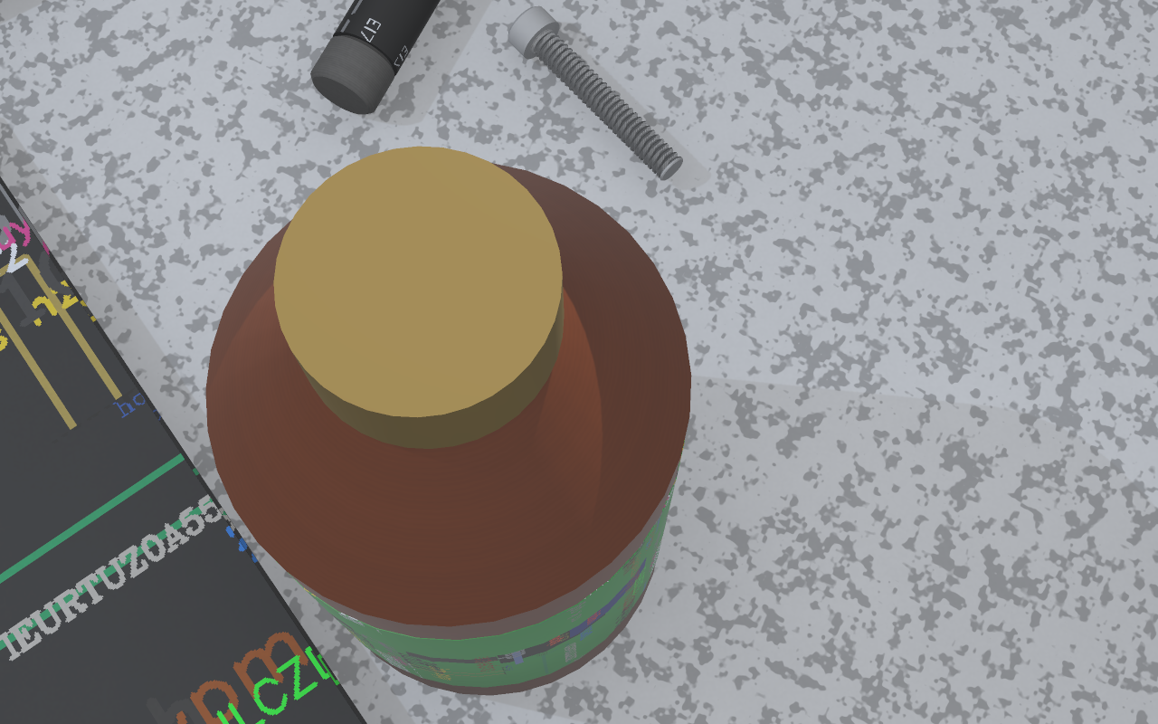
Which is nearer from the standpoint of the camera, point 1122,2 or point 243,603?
point 243,603

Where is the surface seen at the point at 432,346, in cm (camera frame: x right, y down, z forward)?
(-1.5, -0.2, 16.2)

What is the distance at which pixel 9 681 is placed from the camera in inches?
10.37

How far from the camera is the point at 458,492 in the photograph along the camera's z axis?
0.179 meters

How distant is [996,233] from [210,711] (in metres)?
0.167

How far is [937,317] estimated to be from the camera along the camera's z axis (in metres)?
0.294

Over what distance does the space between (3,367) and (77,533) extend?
0.111 feet

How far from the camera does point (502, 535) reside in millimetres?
184

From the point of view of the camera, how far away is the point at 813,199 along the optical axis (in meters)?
0.301

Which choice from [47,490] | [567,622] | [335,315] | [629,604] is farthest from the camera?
[47,490]

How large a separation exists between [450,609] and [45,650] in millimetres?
107

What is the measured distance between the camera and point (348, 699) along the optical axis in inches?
10.74

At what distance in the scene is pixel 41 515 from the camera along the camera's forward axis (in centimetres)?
27.2

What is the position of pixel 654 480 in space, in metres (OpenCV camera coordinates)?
(0.009, 0.014, 0.194)

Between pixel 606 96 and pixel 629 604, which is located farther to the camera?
pixel 606 96

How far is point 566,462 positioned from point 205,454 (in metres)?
0.124

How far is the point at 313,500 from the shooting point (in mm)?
185
